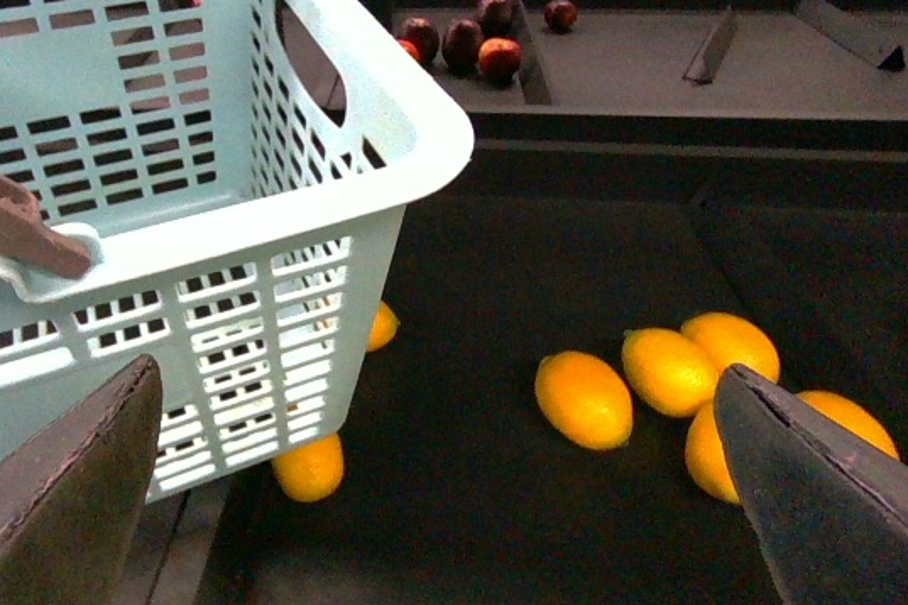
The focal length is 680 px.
Q1. Would the basket @ (271,301) remain out ahead of the end effector after it moves 20 cm forward?
A1. no

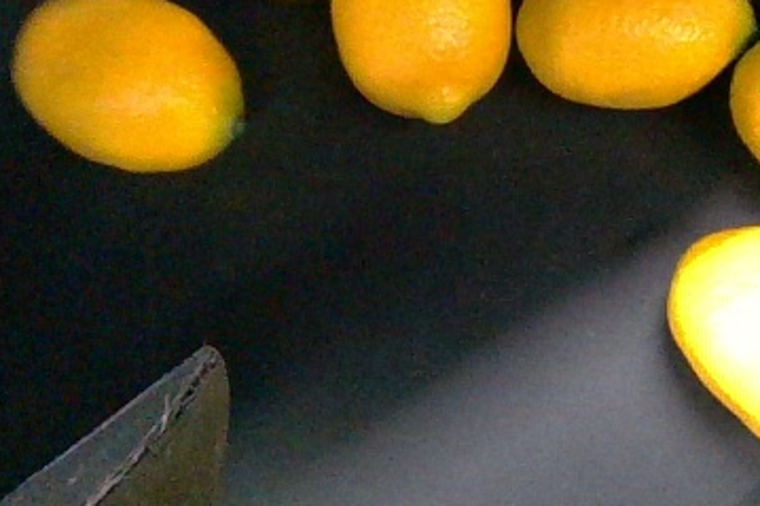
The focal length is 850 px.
Q2. Would the orange fruit @ (119,70) remain out ahead of the end effector after it moves 13 cm forward?
A2. yes

